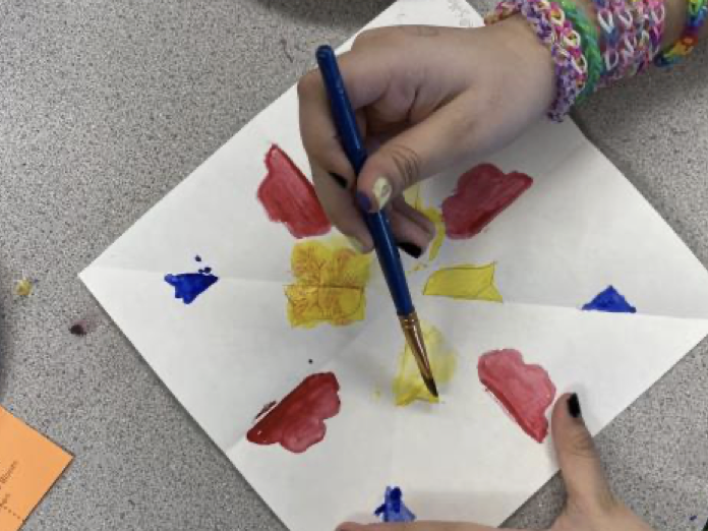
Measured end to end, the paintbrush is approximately 0.165 m.
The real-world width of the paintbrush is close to 0.008 m.
